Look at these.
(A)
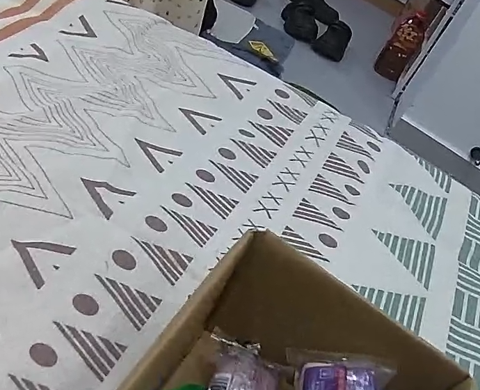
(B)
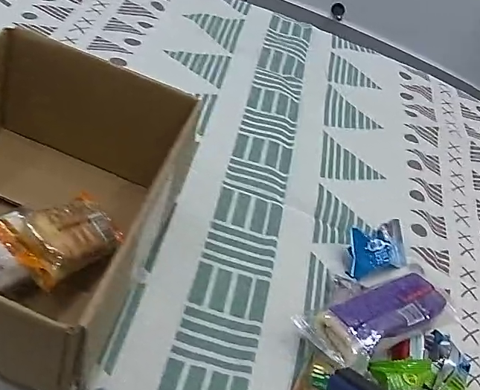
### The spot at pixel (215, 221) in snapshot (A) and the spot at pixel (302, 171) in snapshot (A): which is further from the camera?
spot at pixel (302, 171) in snapshot (A)

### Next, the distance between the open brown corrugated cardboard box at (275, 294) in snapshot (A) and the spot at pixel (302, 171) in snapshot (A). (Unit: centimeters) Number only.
23.6

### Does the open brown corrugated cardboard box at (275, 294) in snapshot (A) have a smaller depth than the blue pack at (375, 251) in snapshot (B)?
Yes

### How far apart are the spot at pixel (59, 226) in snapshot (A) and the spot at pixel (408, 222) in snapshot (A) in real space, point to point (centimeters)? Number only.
33.4

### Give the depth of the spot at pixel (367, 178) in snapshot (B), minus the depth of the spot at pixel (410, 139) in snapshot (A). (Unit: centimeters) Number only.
-101.6

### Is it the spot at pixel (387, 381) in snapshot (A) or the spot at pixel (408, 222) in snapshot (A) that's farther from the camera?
spot at pixel (408, 222) in snapshot (A)

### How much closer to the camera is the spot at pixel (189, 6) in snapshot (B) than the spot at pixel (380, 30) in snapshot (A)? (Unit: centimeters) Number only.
155.2

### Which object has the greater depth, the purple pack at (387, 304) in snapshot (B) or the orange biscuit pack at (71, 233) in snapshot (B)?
purple pack

